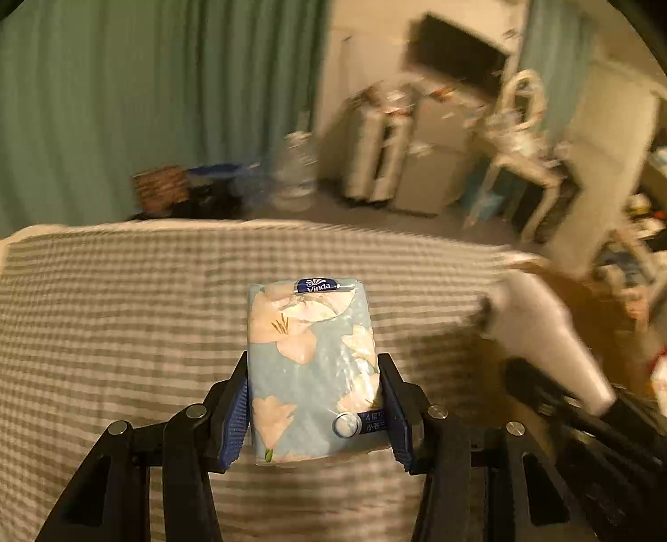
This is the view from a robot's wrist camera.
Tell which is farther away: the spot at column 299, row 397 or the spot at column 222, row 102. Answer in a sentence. The spot at column 222, row 102 is farther.
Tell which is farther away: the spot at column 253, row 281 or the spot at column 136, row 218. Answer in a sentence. The spot at column 136, row 218 is farther.
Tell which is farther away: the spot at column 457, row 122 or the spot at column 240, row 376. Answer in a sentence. The spot at column 457, row 122 is farther.
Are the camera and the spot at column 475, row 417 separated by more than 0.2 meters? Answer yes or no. yes
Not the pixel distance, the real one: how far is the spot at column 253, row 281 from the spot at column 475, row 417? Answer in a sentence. It comes to 0.357 meters.
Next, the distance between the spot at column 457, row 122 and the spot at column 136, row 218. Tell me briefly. About 1.886 meters.
